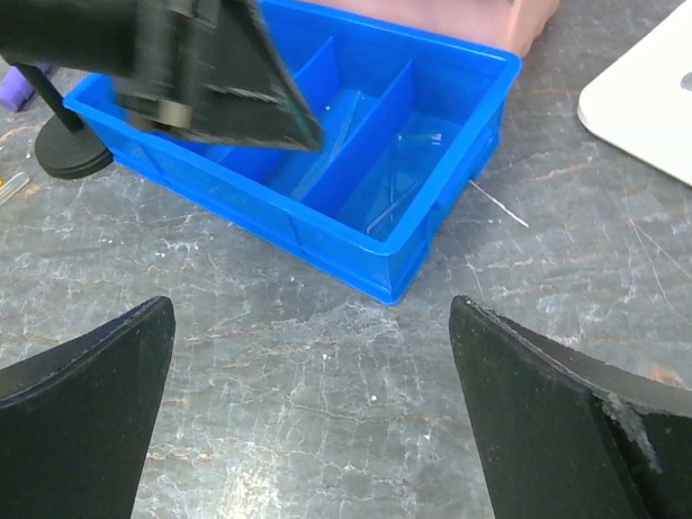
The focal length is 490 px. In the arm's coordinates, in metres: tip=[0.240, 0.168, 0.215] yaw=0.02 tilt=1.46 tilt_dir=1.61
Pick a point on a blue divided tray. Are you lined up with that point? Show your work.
Blue divided tray: pixel (406, 88)
Going straight down, the gripper lands at: (377, 440)
Error right in the image ≈ 0.051 m
Error up in the image ≈ 0.280 m
Image right, in the arm's axes = (cos(yaw), sin(yaw)) = (cos(0.02), sin(0.02)) = (1.000, 0.020)
Image up, in the arm's axes = (-sin(yaw), cos(yaw)) = (-0.020, 1.000)
Move = error right × image right + error up × image up = 0.051 × (1.000, 0.020) + 0.280 × (-0.020, 1.000) = (0.045, 0.281) m
Target = tip + move = (0.240, 0.168) + (0.045, 0.281) = (0.285, 0.449) m
Length of the move = √(0.045² + 0.281²) = 0.285 m
Lined up (within 0.02 m)? 0.285 ≥ 0.02, so no
